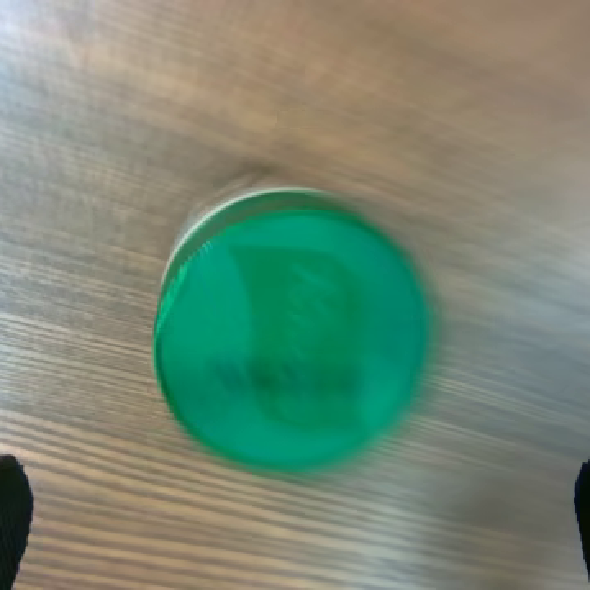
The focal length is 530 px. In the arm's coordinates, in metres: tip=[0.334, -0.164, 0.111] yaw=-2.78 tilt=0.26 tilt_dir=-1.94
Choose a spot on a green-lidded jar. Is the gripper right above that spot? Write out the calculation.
Green-lidded jar: at (292, 341)
Spot straight below the gripper: (273, 387)
Gap right in the picture ≈ 0.005 m
Gap up in the picture ≈ 0.012 m
Picture right, in the arm's axes = (cos(yaw), sin(yaw)) = (cos(-2.78), sin(-2.78)) = (-0.935, -0.354)
Picture up, in the arm's axes = (-sin(yaw), cos(yaw)) = (0.354, -0.935)
Move = gap right × picture right + gap up × picture up = 0.005 × (-0.935, -0.354) + 0.012 × (0.354, -0.935) = (0.000, -0.013) m
Target = tip + move = (0.334, -0.164) + (0.000, -0.013) = (0.334, -0.177) m
Length of the move = √(0.000² + (-0.013)²) = 0.013 m
Lined up (within 0.02 m)? 0.013 < 0.02, so yes
